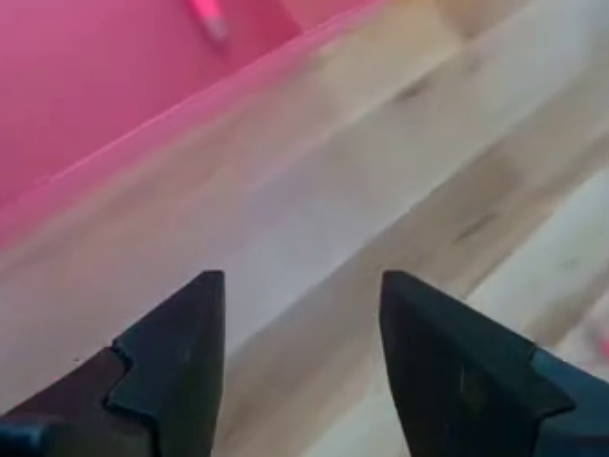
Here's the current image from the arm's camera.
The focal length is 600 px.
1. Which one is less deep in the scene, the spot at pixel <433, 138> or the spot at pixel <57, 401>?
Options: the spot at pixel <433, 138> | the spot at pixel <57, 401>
the spot at pixel <57, 401>
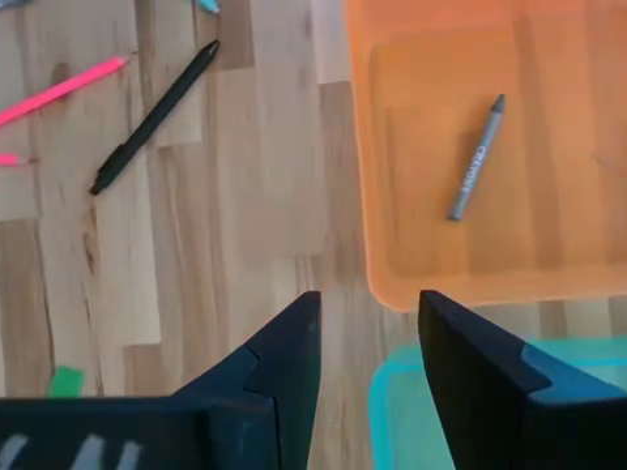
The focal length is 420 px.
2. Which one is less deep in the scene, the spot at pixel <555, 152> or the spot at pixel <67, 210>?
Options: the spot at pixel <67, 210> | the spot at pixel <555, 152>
the spot at pixel <555, 152>
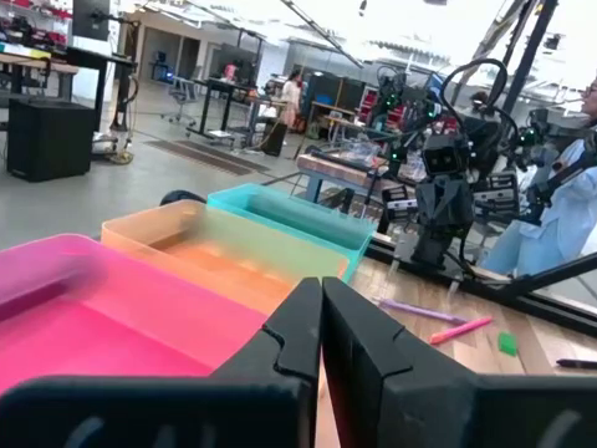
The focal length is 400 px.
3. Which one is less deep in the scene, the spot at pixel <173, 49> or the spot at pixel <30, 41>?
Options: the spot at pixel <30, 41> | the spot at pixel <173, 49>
the spot at pixel <30, 41>
